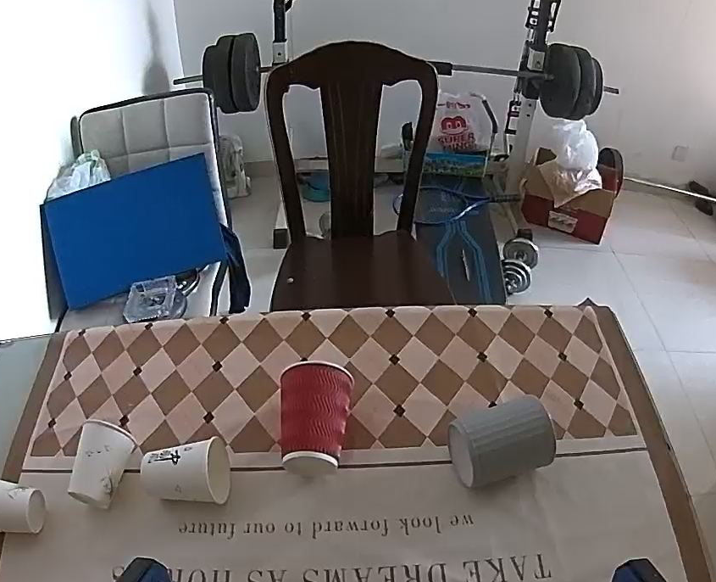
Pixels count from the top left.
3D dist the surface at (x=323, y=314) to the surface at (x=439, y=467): 11.6 inches
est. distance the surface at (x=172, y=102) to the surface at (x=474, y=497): 48.8 inches
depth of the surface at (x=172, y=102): 51.2 inches
